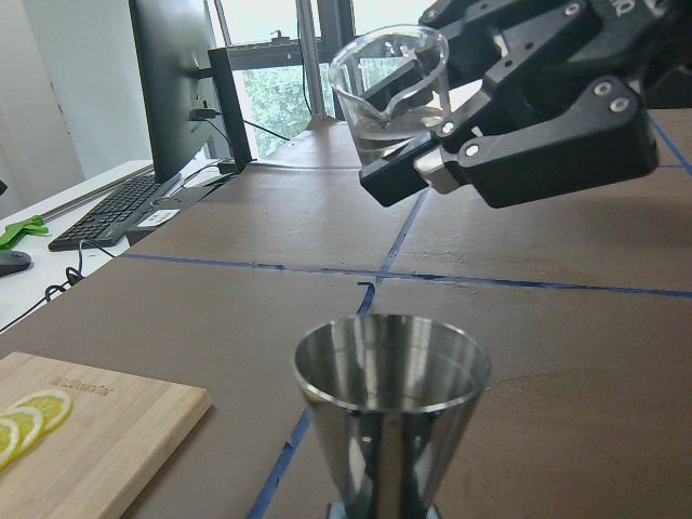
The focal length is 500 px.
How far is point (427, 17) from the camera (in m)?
0.248
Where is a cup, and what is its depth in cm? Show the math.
Location: (387, 76)
Endpoints: (375, 30), (417, 134)
Apparent size = √((417 - 375)² + (134 - 30)²) = 112 px
Real size ≈ 4.9 cm
Distance from the camera = focal length × real size / apparent size = 500 × 4.9 / 112 = 21.9 cm
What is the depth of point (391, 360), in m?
0.178
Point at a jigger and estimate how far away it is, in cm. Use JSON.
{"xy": [393, 384], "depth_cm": 17.7}
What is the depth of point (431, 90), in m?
0.209
